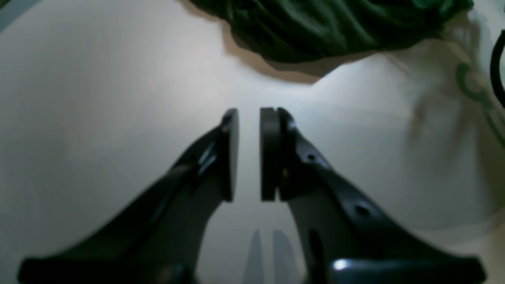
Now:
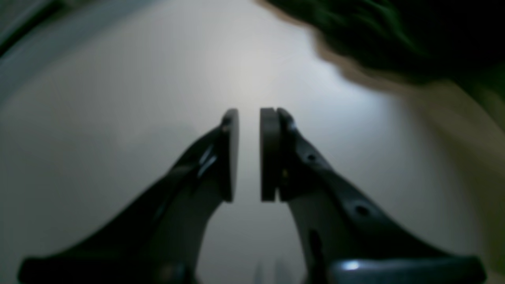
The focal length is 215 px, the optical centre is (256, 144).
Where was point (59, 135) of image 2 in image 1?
out of view
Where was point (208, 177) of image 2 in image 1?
on the gripper
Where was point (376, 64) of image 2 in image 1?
[279, 58]
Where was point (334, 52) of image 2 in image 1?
[238, 45]
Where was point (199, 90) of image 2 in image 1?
[75, 89]
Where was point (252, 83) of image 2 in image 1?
[143, 78]
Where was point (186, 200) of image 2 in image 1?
on the gripper
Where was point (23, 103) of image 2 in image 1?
out of view
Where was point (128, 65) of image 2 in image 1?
out of view
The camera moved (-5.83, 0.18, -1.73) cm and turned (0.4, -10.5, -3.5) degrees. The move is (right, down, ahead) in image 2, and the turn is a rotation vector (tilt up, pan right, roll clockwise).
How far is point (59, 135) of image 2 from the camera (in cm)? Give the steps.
In image 1: out of view, so can't triangulate
Depth ≈ 22.7 cm
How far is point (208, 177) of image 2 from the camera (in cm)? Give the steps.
In image 1: it moves with the camera, so can't triangulate
Depth ≈ 8.3 cm
